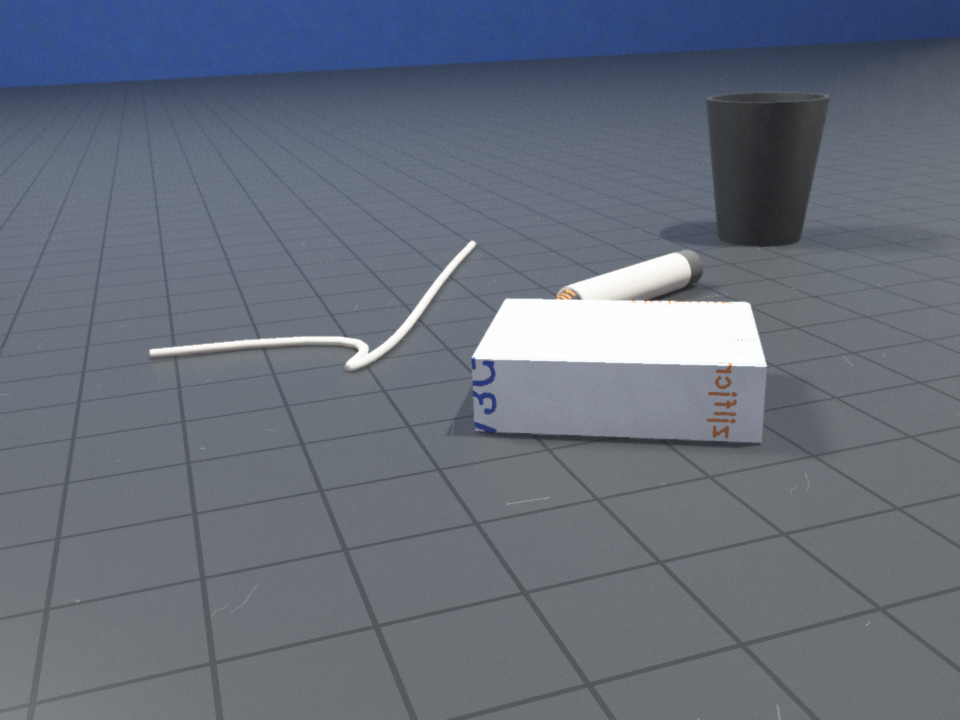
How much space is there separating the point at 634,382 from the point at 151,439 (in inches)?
6.64

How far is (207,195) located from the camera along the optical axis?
835mm

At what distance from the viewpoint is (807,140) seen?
553 mm

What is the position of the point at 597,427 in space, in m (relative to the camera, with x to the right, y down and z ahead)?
(0.039, 0.023, 0.324)

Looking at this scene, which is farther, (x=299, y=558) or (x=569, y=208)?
(x=569, y=208)

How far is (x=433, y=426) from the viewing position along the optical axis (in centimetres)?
34.0

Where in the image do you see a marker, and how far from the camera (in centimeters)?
(639,280), 46.2 centimeters

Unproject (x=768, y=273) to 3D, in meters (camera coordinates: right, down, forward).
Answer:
(0.155, -0.047, 0.519)

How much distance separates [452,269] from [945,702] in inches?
15.13

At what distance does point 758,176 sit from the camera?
0.56m

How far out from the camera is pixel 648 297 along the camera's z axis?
47.1cm

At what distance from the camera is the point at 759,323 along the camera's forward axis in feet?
1.43

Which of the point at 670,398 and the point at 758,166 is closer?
the point at 670,398

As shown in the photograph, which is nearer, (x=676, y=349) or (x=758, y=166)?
(x=676, y=349)

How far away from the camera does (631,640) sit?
21.9cm

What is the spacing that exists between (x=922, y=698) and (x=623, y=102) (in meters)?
1.45

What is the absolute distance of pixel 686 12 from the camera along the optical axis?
345.8 centimetres

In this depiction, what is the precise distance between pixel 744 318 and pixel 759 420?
53mm
